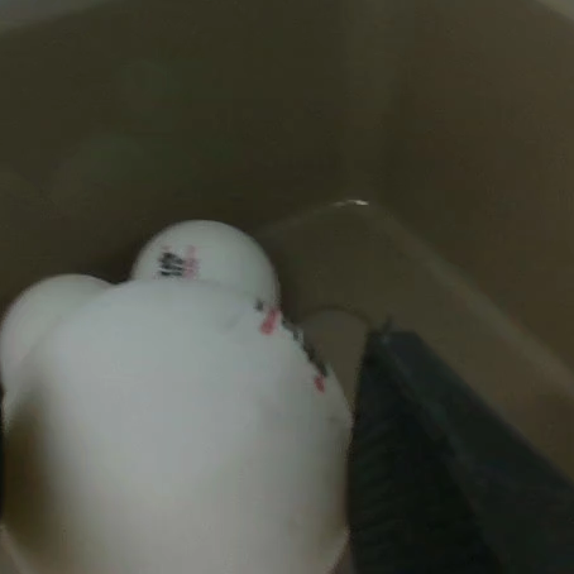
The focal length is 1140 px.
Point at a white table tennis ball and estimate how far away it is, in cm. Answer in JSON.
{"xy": [199, 249], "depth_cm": 29.7}
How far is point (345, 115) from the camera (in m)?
0.359
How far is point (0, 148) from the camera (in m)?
0.302
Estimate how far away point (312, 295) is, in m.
0.339
